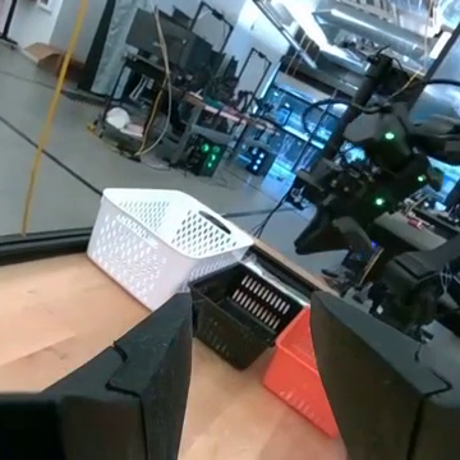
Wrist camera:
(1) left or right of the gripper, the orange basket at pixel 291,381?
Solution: right
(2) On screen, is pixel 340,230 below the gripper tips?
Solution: no
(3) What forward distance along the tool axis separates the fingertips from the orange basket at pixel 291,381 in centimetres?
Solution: 24.6
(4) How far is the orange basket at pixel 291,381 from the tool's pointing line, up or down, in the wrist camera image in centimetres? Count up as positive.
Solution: -22.8
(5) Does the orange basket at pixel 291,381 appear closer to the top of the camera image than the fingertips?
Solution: no
